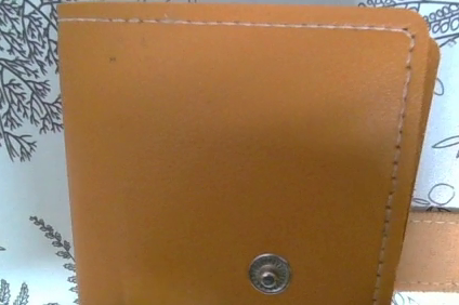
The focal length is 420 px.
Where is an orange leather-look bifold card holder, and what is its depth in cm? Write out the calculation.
Location: (244, 138)
Opposite edges: (73, 220), (406, 220)
Apparent span = 406 − 73 = 333 px
Physical span ≈ 6.9 cm
Depth = focal length × physical span / apparent span = 420 × 6.9 / 333 = 8.7 cm
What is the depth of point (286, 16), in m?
0.07
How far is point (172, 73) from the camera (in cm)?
7.7
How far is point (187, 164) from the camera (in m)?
0.08
